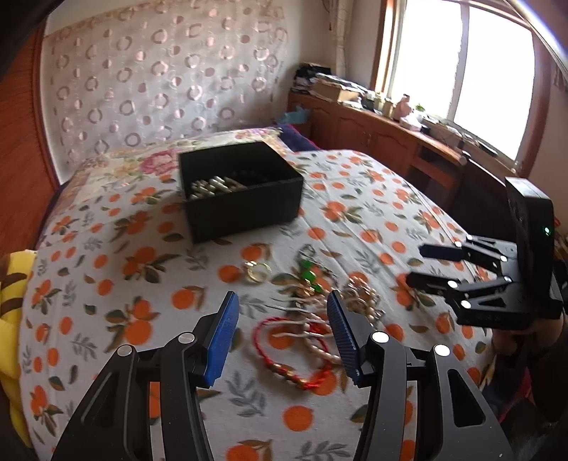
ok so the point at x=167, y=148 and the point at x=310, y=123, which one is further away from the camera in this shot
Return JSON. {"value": "point at x=310, y=123"}
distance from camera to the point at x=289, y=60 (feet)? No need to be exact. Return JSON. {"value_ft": 5}
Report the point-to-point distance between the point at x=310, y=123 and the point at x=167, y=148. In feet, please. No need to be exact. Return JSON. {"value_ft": 4}
